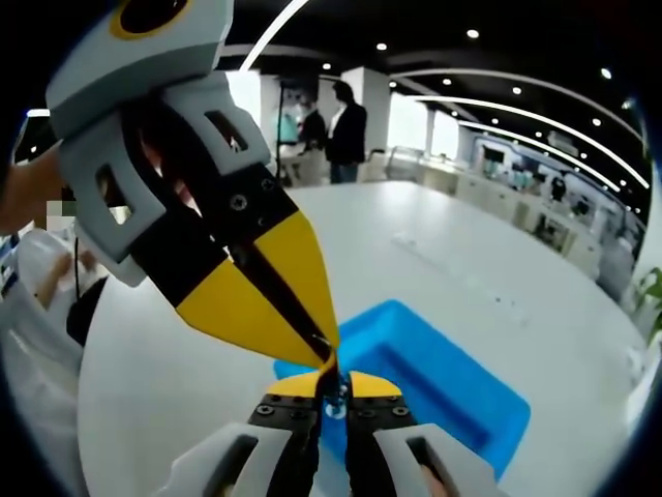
Compute the depth of the point at column 282, row 372 in camera coordinates. Answer in m. Format: JSON
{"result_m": 0.13}

Who's farther from the camera here, the point at column 319, row 125 or the point at column 453, row 112? Format: JSON
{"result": "point at column 453, row 112"}

What's the distance between the point at column 282, row 372 and the point at column 279, row 341 (m)? Format: JSON
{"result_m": 0.09}

what's the real distance the point at column 367, row 95 to the point at column 478, row 180
Answer in m. Format: JSON
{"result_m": 2.26}

Looking at this photo, what's the depth of the point at column 281, row 325 (m)? Format: JSON
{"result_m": 0.06}

